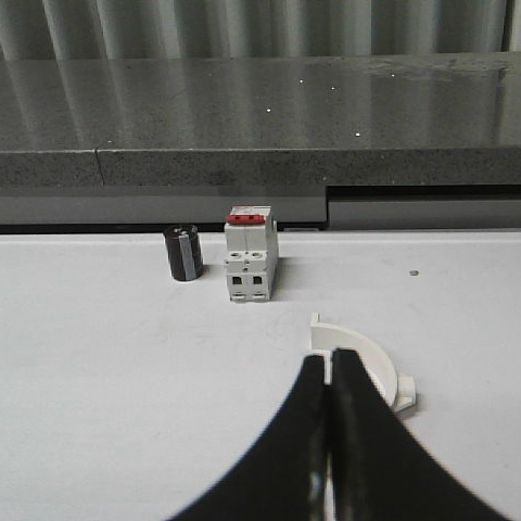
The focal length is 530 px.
quick check: the black cylinder left or right of the tool tip
Format: JSON
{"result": "left"}
If we only count the gripper's forward direction, how far is the black cylinder from the fingertips? [m] Format: JSON
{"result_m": 0.351}
